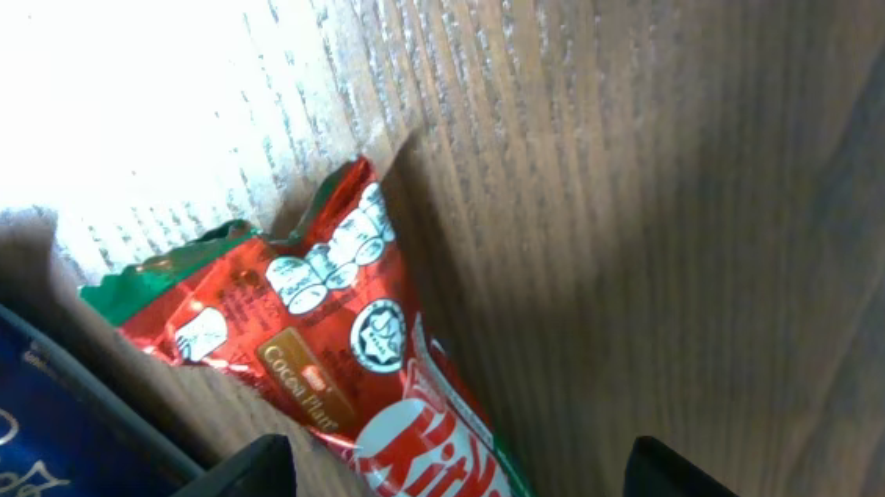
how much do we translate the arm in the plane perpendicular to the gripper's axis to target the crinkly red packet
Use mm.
20 millimetres left; 40 millimetres up

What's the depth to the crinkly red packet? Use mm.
65 millimetres

